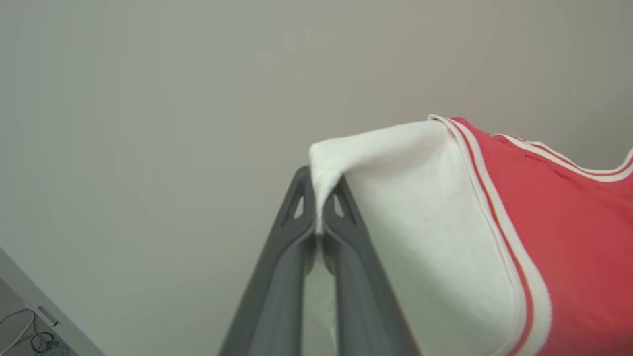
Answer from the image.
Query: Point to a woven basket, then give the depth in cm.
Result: I can't tell, because I don't see any woven basket.
